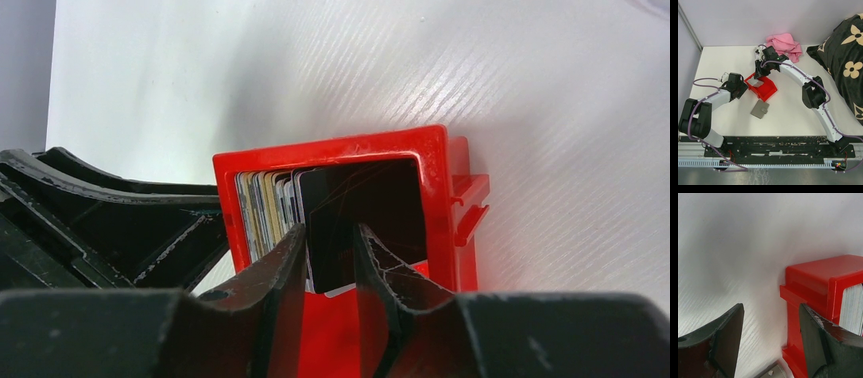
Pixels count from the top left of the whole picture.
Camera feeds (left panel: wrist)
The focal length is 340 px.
Q1. I'm wondering how far the point at column 468, row 80 is from the dark card at column 339, row 197. A rough figure will do. Spell it out.
A1. Ninety-three millimetres.

Q2. I'm wondering how far the point at column 147, row 18 is from the point at column 190, row 246. A rough figure will do. Spell it out.
A2. Two hundred thirty-nine millimetres.

Q3. I'm wondering how far the point at column 500, row 227 is from the point at column 632, row 286. A rough figure will do. Spell it out.
A3. Sixty millimetres.

Q4. I'm wondering how far the point at column 640, row 277 is from the point at column 203, row 141. A rough figure will do. Spell it out.
A4. Three hundred three millimetres.

Q5. From where this photo was taken, how far away is the dark card at column 339, row 197? A rough figure will do. Spell it out.
A5. One hundred forty-six millimetres.

